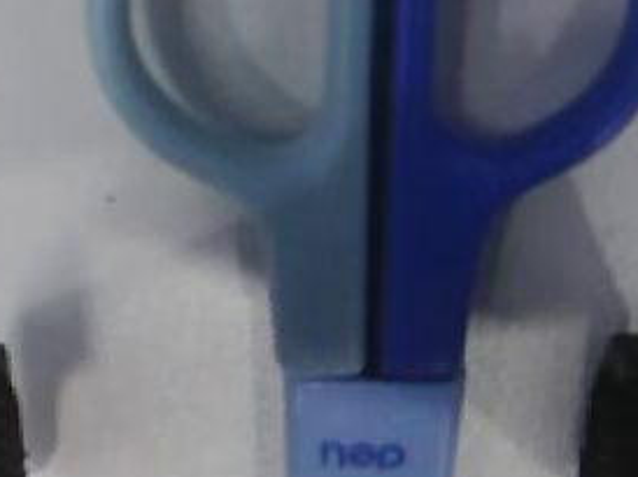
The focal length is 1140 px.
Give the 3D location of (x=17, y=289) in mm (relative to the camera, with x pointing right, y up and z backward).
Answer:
(-32, -5, -121)

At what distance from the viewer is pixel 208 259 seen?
0.119 meters

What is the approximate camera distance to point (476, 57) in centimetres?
10.8

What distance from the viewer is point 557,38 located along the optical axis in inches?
4.21

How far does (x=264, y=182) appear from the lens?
0.355ft

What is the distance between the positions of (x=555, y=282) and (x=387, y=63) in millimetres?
31

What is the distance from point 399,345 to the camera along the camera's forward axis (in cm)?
11.5

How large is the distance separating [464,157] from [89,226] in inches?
1.54

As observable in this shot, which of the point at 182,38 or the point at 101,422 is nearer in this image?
the point at 182,38

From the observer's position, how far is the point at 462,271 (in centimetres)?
11.2

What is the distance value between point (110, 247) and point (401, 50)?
0.038 metres

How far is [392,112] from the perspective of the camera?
4.18 inches

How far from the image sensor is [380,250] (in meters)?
0.114

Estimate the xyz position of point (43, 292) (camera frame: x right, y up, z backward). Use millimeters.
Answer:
(-29, -6, -121)

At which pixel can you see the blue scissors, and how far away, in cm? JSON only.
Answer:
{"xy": [373, 250], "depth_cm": 11.4}
